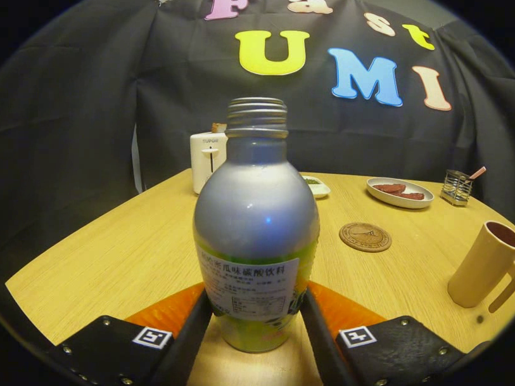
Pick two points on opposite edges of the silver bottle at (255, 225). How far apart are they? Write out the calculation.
True size ≈ 5.8 cm
Edges: (193, 225), (319, 225)
Apparent size = 319 - 193 = 126 px
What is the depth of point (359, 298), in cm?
18.1
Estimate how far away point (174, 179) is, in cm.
56.0
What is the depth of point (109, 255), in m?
0.234
